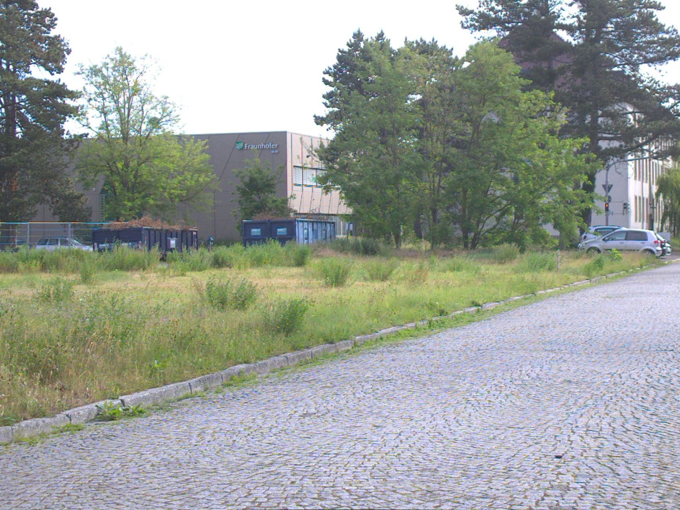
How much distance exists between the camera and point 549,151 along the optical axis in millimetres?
66942

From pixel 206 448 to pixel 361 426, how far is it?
1622mm

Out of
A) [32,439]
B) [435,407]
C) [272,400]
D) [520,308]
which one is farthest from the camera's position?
[520,308]

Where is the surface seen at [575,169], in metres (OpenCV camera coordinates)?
(10.63, -3.82, 65.66)

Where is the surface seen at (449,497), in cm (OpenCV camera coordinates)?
(63, 139, 838)

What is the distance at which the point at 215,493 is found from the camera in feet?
28.0

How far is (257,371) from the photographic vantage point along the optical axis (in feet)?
53.5

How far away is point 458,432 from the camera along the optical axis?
11.3 m

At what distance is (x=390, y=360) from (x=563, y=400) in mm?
4785

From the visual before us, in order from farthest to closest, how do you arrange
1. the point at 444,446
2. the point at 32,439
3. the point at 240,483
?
1. the point at 32,439
2. the point at 444,446
3. the point at 240,483

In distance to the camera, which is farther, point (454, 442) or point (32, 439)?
point (32, 439)

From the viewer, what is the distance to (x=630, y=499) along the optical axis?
8.53 m

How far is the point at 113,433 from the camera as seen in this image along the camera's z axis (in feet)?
38.4

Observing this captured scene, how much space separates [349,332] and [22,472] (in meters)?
10.9

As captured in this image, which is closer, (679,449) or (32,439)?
(679,449)

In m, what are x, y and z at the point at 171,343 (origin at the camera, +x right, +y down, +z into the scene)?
(-1.87, 0.97, 16.17)

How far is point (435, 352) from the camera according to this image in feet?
61.7

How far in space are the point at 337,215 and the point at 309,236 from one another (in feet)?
11.9

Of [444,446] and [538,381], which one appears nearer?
[444,446]

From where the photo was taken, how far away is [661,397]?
1351 centimetres

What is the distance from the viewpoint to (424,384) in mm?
14554

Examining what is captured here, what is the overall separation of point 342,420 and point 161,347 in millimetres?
4126

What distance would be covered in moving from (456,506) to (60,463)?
3.22 metres
